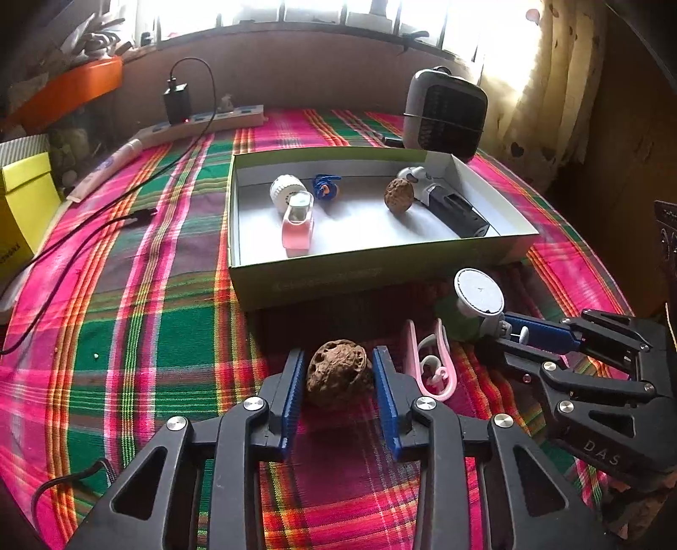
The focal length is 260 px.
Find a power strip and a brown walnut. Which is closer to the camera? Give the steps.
Power strip: at (203, 123), depth ≈ 32.7 cm
Brown walnut: at (337, 373), depth ≈ 10.0 cm
Comparison: 10.0 < 32.7
Answer: brown walnut
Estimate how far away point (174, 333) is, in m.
0.127
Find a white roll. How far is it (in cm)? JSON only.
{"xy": [283, 188], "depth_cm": 18.0}
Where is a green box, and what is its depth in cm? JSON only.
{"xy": [339, 279], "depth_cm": 14.2}
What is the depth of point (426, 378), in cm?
12.0
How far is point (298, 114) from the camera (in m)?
0.425
